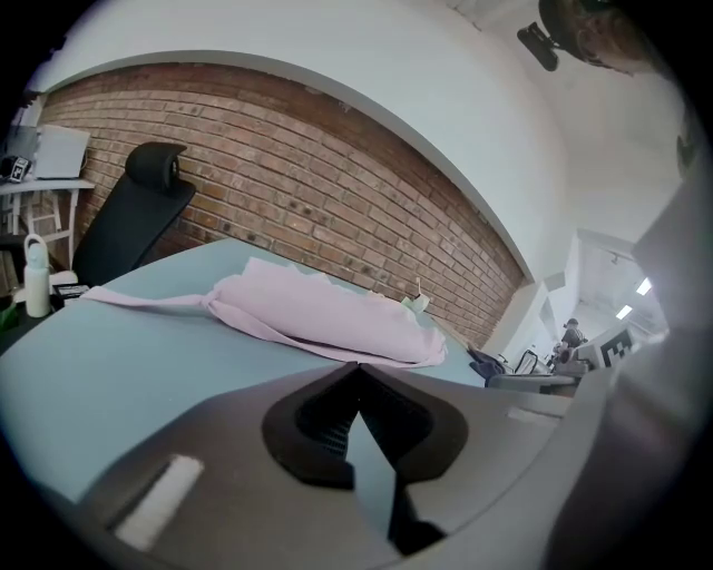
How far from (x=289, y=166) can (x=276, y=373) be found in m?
0.682

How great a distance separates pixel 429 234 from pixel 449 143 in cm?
43.3

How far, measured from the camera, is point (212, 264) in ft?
1.054

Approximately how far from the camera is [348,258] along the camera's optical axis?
2.402ft

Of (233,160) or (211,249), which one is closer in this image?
(211,249)

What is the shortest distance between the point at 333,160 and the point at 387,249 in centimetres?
44.6

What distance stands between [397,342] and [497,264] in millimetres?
1256

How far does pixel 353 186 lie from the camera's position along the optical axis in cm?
63.4

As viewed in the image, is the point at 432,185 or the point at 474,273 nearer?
the point at 432,185

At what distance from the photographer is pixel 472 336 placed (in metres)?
1.257

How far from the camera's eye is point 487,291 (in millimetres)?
1106

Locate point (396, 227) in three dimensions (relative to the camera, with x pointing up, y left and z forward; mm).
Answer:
(253, -183, 743)

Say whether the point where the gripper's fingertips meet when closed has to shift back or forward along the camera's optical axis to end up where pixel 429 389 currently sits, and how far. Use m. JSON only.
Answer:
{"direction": "back", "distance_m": 0.042}

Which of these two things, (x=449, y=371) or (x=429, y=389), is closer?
(x=429, y=389)

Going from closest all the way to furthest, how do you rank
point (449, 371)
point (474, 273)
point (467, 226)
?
point (449, 371)
point (467, 226)
point (474, 273)

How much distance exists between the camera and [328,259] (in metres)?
0.710

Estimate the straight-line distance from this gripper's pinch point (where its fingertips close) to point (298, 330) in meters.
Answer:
0.162

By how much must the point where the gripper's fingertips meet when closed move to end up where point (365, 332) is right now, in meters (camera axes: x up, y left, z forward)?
(-0.034, -0.009, 0.180)

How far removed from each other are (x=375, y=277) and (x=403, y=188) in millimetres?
434

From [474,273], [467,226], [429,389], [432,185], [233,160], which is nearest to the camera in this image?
[429,389]

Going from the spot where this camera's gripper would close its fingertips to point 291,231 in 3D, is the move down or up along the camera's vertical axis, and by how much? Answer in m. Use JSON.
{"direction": "up", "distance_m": 0.259}

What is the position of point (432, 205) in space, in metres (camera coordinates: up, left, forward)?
(0.384, -0.380, 0.752)

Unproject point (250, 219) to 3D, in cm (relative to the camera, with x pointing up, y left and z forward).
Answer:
(24.4, 41.2, 57.0)

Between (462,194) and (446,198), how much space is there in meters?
0.134

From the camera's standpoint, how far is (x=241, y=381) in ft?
0.480

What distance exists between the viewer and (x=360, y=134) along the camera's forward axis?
0.561 meters

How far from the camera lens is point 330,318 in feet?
0.884
